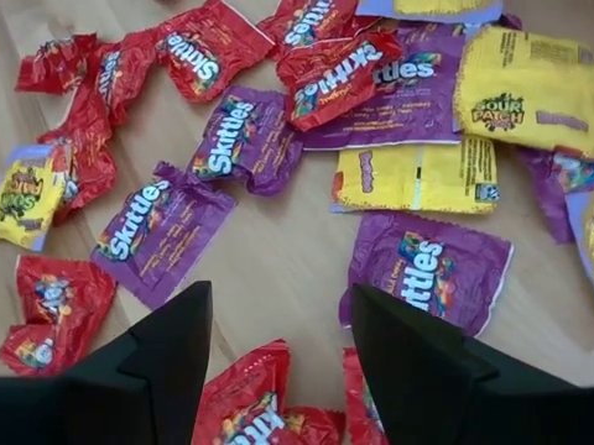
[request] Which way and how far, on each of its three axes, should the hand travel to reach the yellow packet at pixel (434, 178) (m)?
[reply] To get to the yellow packet at pixel (434, 178): 0.089 metres to the right, 0.004 metres up and 0.110 metres forward.
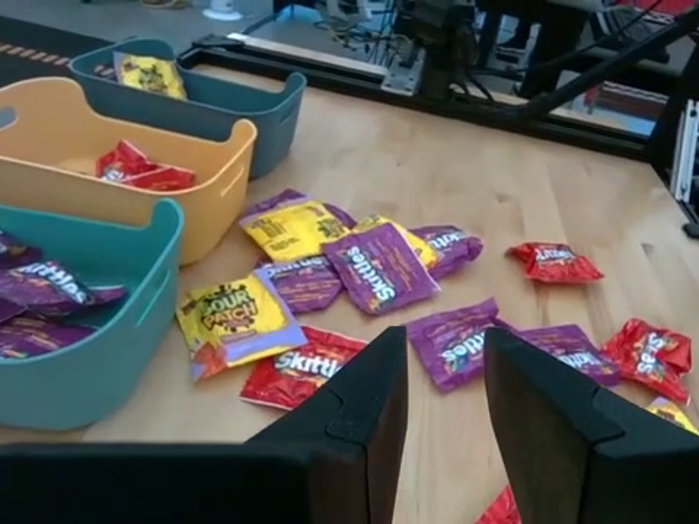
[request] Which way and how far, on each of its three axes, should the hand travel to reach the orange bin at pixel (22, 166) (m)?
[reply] To get to the orange bin at pixel (22, 166): 0.267 metres to the left, 0.013 metres up and 0.215 metres forward.
